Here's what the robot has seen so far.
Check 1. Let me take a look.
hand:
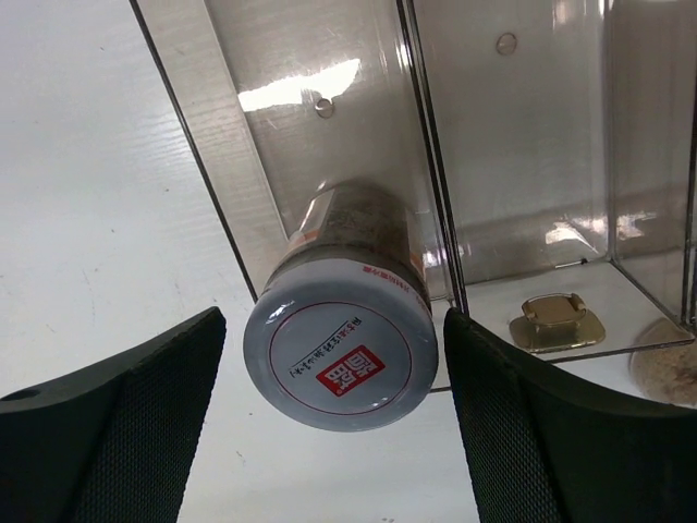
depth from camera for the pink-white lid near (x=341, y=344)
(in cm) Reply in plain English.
In camera coordinates, the pink-white lid near (x=341, y=344) has a depth of 12.9 cm.
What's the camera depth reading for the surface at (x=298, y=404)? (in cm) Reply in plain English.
The surface at (x=298, y=404) is at a depth of 14.2 cm.
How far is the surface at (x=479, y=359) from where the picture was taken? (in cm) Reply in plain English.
The range from the camera to the surface at (x=479, y=359) is 10.4 cm.
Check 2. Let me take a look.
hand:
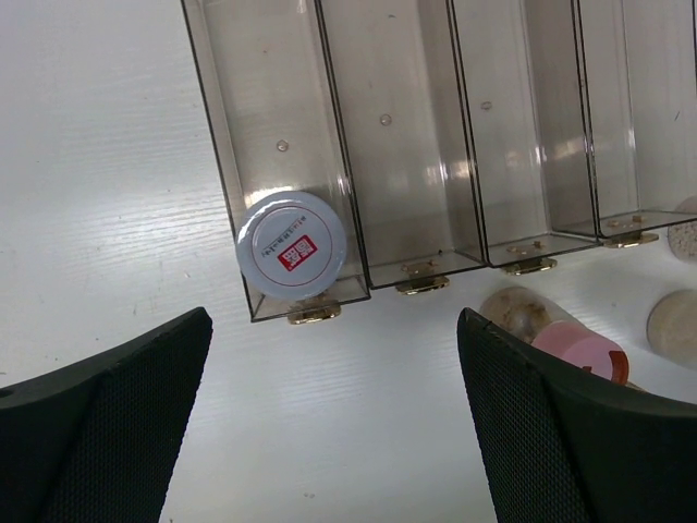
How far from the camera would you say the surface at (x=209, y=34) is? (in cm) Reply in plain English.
The distance between the lens and the surface at (x=209, y=34) is 30.3 cm.
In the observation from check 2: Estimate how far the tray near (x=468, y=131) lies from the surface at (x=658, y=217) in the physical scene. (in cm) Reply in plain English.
Measured in 3D, the distance from the surface at (x=658, y=217) to the tray near (x=468, y=131) is 17.7 cm.
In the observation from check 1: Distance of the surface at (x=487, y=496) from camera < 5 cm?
No
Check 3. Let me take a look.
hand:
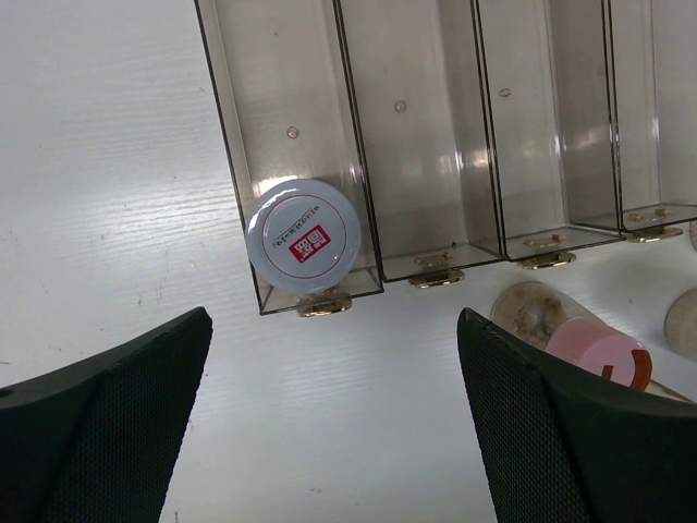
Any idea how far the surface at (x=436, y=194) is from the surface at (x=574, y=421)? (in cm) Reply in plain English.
In the real scene, the surface at (x=436, y=194) and the surface at (x=574, y=421) are separated by 26.8 cm, point to point.
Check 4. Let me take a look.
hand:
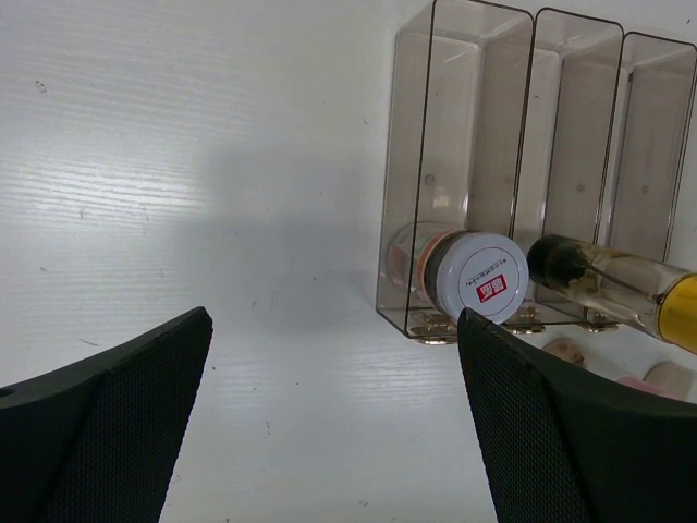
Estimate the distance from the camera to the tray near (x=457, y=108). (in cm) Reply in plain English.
The estimated depth of the tray near (x=457, y=108) from the camera is 34.7 cm.
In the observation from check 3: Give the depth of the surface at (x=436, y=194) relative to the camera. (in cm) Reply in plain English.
The surface at (x=436, y=194) is at a depth of 32.3 cm.
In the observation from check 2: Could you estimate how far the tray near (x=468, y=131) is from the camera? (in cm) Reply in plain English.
The camera is separated from the tray near (x=468, y=131) by 32.9 cm.
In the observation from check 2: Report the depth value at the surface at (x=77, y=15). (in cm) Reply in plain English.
By my estimate, the surface at (x=77, y=15) is 29.5 cm from the camera.
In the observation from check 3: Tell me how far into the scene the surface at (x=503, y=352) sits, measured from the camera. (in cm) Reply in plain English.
The surface at (x=503, y=352) has a depth from the camera of 10.1 cm.
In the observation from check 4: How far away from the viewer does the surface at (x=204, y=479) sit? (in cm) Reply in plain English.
The distance between the lens and the surface at (x=204, y=479) is 33.5 cm.
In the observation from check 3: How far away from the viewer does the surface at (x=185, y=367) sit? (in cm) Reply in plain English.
The surface at (x=185, y=367) sits 12.5 cm from the camera.
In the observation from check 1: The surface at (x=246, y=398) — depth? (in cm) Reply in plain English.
The scene depth at the surface at (x=246, y=398) is 27.3 cm.
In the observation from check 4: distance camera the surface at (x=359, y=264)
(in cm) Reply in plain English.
The z-distance from the camera to the surface at (x=359, y=264) is 34.4 cm.
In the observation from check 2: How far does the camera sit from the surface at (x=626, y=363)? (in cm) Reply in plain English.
The surface at (x=626, y=363) is at a depth of 25.3 cm.
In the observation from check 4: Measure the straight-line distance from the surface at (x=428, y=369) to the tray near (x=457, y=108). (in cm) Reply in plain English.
The direct distance between the surface at (x=428, y=369) and the tray near (x=457, y=108) works out to 22.3 cm.
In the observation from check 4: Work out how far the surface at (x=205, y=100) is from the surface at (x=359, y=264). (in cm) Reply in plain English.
A string stretched from the surface at (x=205, y=100) to the surface at (x=359, y=264) would measure 16.4 cm.
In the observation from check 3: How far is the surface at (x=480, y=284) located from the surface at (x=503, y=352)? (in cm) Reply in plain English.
The real-world distance between the surface at (x=480, y=284) and the surface at (x=503, y=352) is approximately 24.7 cm.
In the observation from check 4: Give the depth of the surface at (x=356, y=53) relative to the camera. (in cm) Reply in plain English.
The range from the camera to the surface at (x=356, y=53) is 31.6 cm.
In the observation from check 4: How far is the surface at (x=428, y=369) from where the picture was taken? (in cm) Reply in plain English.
Measured from the camera, the surface at (x=428, y=369) is 37.9 cm away.
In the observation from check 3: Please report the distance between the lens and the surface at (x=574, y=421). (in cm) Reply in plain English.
Along the camera's viewing axis, the surface at (x=574, y=421) is 6.9 cm out.
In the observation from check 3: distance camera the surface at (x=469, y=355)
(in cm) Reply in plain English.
The distance from the camera to the surface at (x=469, y=355) is 13.0 cm.
